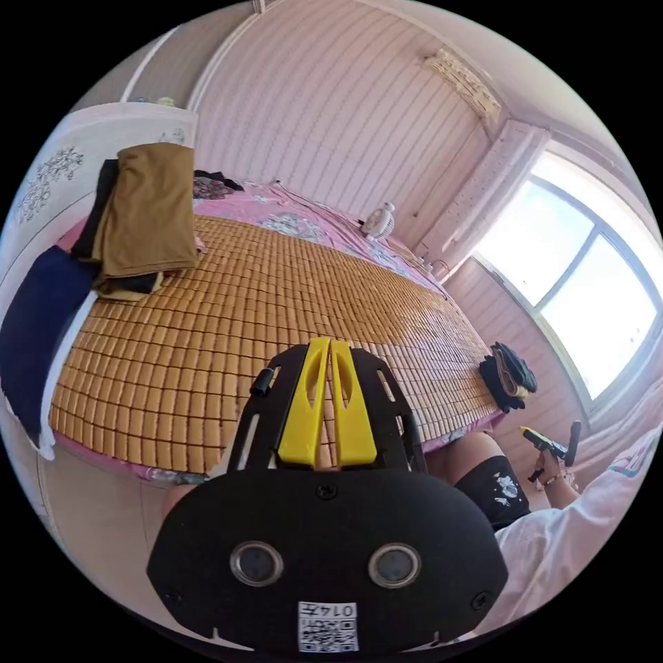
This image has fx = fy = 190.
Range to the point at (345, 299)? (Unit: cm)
roughly 55.8 cm
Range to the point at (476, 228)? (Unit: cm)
roughly 131.3 cm
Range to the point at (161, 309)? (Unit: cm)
roughly 26.7 cm
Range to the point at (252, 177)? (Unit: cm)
roughly 116.5 cm
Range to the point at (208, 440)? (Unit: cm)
roughly 19.8 cm
